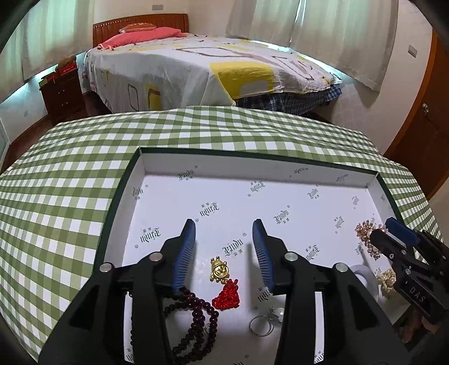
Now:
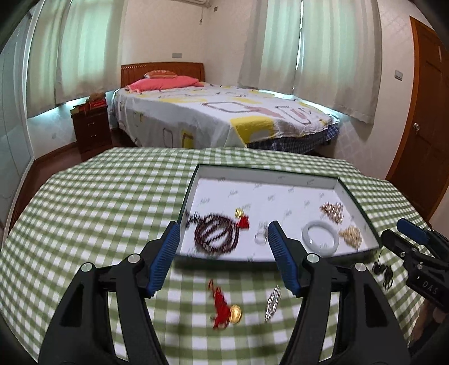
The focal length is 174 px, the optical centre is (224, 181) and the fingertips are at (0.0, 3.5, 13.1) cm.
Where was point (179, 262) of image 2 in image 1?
out of view
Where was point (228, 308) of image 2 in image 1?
out of view
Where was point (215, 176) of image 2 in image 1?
[174, 170]
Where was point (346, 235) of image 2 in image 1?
[384, 283]
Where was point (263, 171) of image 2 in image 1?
[267, 159]
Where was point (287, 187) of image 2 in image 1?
[307, 188]
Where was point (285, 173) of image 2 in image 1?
[305, 164]
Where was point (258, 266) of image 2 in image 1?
out of view
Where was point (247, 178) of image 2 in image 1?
[238, 173]
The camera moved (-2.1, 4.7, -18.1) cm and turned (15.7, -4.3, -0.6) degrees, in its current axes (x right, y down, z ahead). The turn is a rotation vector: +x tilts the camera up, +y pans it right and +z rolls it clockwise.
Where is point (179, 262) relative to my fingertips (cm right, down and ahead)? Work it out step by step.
In image 1: out of view, so can't triangulate
Depth ≈ 19.3 cm
Right of the camera ≈ -5.6 cm
Down from the camera ≈ 10.1 cm
From the fingertips = (right, down, depth) − fingertips = (-5.6, 10.1, 19.3) − (0.0, 3.5, 13.1) = (-5.6, 6.6, 6.2) cm
Between the fingers? no
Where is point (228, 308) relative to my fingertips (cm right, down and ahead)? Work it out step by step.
In image 1: out of view, so can't triangulate
Depth ≈ 15.2 cm
Right of the camera ≈ 0.5 cm
Down from the camera ≈ 13.9 cm
From the fingertips = (right, down, depth) − fingertips = (0.5, 13.9, 15.2) − (0.0, 3.5, 13.1) = (0.5, 10.4, 2.1) cm
Between the fingers? no
